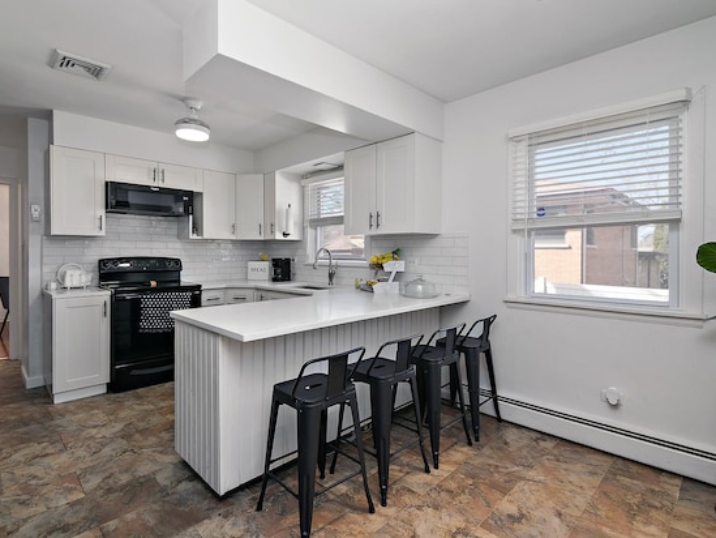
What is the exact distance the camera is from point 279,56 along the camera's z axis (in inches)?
84.3

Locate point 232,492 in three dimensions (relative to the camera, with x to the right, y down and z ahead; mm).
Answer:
(-641, 1146, 2081)

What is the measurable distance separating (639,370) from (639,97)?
1.63 m

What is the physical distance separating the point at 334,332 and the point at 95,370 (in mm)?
2376

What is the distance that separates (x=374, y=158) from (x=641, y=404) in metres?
2.52

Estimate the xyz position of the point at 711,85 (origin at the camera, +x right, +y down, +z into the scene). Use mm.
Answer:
(1904, -987, 2189)

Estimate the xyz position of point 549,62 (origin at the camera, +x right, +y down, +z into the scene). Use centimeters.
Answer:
(126, -136, 267)

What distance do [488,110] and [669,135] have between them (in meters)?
1.18

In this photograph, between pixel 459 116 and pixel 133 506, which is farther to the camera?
pixel 459 116

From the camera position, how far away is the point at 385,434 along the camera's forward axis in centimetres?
204

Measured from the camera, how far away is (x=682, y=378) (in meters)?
2.31

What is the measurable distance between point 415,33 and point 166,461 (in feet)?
9.49

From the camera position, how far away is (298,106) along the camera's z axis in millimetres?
2537

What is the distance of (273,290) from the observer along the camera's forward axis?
166 inches

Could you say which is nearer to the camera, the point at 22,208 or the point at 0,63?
the point at 0,63

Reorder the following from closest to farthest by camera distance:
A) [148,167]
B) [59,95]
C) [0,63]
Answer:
[0,63], [59,95], [148,167]

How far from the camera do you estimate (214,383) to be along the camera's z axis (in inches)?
77.8

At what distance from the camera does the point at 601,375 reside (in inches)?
102

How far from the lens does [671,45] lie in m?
2.31

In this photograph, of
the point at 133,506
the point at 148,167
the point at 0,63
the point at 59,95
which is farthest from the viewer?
the point at 148,167

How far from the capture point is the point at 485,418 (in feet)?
10.1

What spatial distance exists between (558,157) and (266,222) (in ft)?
10.2

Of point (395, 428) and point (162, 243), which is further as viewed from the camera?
point (162, 243)
